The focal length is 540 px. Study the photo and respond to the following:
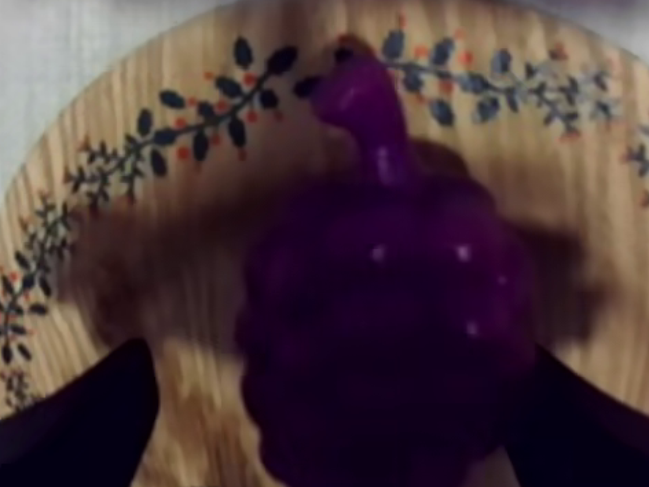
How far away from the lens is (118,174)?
0.462 feet

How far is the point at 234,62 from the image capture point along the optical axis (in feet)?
0.411

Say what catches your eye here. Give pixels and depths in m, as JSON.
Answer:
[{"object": "round wooden board", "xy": [145, 160], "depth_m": 0.138}]

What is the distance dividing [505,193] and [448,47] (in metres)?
0.038

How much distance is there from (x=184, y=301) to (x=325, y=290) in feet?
0.224

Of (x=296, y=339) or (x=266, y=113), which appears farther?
(x=266, y=113)

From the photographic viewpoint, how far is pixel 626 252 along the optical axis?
0.405 ft

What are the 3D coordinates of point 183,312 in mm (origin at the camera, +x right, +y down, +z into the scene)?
(-42, 21, 156)

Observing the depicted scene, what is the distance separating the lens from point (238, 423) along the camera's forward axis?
0.556 feet

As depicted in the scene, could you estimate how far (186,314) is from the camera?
0.512 feet

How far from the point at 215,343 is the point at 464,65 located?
0.348ft

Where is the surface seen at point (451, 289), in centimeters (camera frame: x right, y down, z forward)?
(2.3, 0.8, 9.5)

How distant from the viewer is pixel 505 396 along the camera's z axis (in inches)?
4.08

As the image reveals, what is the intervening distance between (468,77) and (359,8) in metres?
0.030

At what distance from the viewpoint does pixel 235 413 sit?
168 mm

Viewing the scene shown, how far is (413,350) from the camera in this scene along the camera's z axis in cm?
9.8

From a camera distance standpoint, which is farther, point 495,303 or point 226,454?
point 226,454
